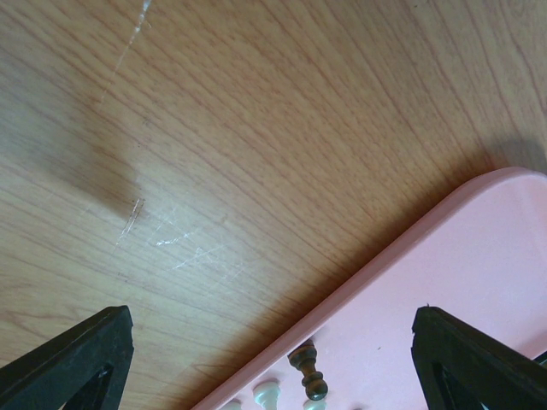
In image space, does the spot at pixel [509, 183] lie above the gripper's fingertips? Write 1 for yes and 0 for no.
1
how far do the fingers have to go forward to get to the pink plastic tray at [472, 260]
0.082 m
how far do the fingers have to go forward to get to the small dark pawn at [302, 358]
0.051 m
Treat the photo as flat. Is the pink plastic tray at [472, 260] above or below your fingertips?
above
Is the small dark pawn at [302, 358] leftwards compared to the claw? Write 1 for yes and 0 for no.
0
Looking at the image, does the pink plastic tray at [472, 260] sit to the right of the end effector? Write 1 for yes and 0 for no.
1
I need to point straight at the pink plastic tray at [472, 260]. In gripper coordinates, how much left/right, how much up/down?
0.110 m right and 0.033 m down
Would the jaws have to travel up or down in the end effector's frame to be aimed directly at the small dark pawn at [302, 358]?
down
